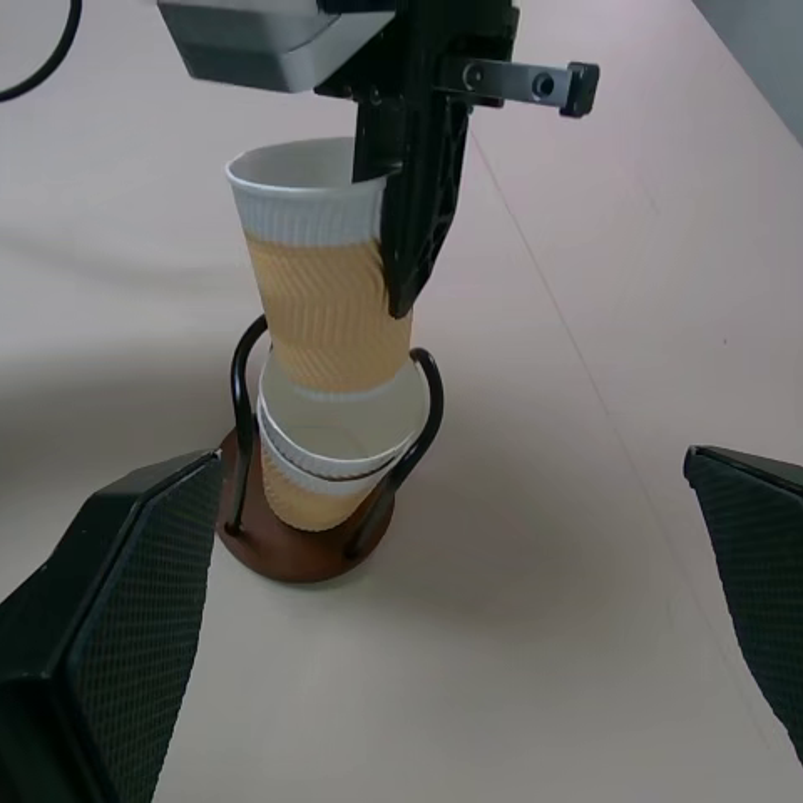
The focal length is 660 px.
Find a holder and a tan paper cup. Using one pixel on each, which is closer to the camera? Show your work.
Holder: pixel (285, 552), depth ≈ 34.5 cm
Tan paper cup: pixel (311, 221), depth ≈ 21.2 cm
Depths: 21.2 < 34.5
Closer: tan paper cup
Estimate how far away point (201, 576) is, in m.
0.092
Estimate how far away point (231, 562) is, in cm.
34.1
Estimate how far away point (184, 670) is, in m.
0.084
